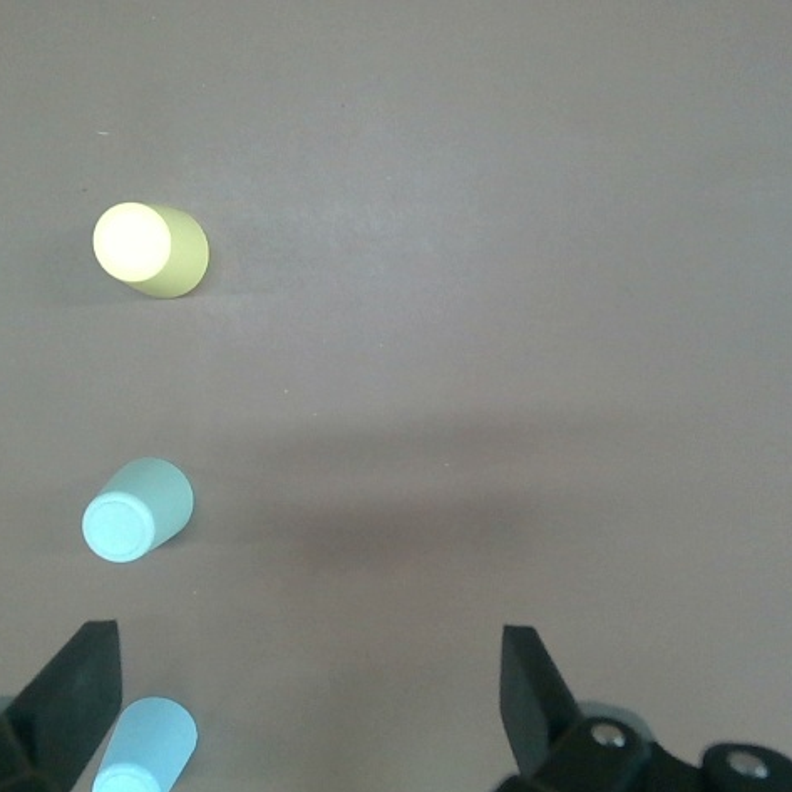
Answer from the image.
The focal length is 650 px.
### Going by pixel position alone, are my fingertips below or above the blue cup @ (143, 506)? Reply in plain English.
The fingertips appear below the blue cup @ (143, 506) in the shot.

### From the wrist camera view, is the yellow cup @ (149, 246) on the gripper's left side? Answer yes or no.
yes

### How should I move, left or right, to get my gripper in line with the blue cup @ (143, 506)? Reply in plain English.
Hmm, left.

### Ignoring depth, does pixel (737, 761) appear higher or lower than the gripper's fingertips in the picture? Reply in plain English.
Pixel (737, 761) is lower in the picture.

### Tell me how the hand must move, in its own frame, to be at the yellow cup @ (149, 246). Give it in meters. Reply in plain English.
It's 0.138 metres left, 0.137 metres up and 0.321 metres forward.

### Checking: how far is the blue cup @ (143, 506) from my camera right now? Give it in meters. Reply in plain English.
About 0.495 metres from the camera.

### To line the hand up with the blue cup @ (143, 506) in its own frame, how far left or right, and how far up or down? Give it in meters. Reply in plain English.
To center the blue cup @ (143, 506) on the tool axis, the gripper moves 0.153 metres left and 0.057 metres down.

